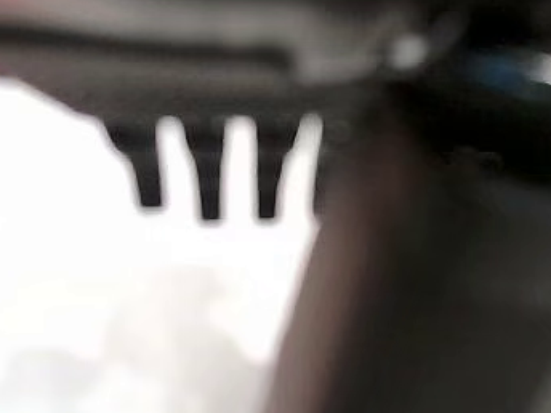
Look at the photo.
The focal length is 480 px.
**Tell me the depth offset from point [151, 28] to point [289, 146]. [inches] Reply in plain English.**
It's 3.1 in deeper.

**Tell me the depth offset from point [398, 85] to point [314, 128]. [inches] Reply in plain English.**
It's 1.0 in deeper.

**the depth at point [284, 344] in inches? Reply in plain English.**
Roughly 3.1 in.

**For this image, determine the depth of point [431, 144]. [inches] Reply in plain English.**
I'd say 2.1 in.

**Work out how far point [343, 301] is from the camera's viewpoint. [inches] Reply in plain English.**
Somewhere near 2.4 in.

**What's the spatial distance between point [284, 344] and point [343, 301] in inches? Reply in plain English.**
0.9 in

